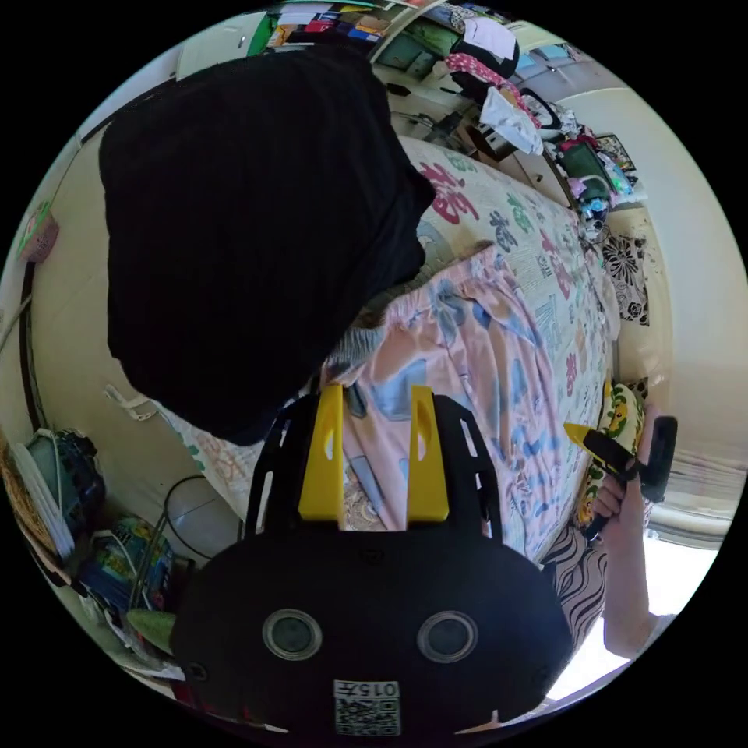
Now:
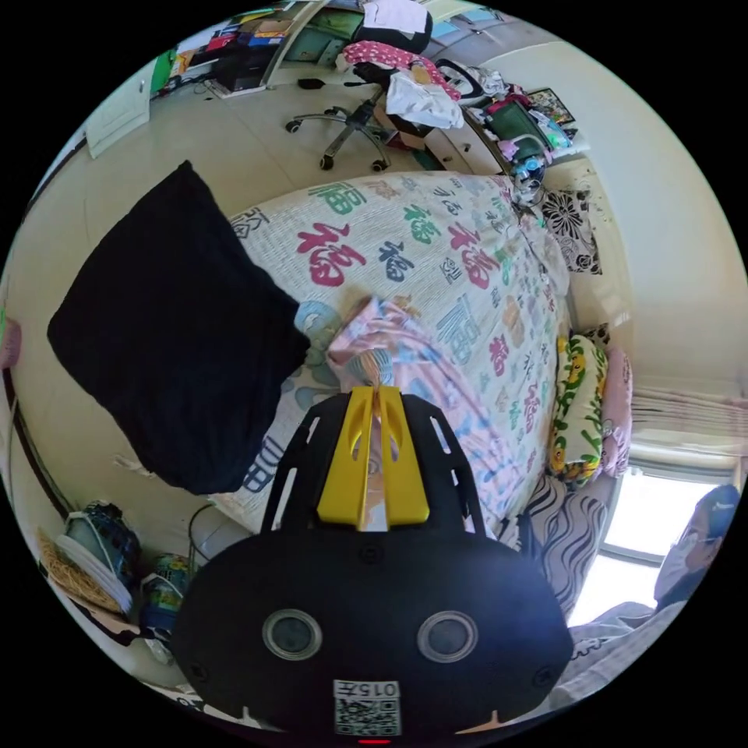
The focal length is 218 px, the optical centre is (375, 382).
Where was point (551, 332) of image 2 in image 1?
[601, 373]
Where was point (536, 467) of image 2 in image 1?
[565, 514]
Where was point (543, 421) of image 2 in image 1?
[582, 465]
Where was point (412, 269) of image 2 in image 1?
[516, 247]
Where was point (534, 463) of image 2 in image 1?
[566, 509]
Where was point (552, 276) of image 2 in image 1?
[607, 316]
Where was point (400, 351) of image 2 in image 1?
[511, 315]
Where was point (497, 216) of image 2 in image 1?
[570, 242]
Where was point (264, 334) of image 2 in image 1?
[397, 193]
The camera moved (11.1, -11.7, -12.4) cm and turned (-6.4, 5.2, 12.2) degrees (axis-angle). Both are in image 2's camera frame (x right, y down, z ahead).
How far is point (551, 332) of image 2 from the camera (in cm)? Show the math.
Match in image 1: (601, 373)
Lens distortion: too large to triangulate
Estimated depth ≈ 108.2 cm
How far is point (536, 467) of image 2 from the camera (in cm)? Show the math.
Match in image 1: (565, 514)
Lens distortion: too large to triangulate
Estimated depth ≈ 110.0 cm
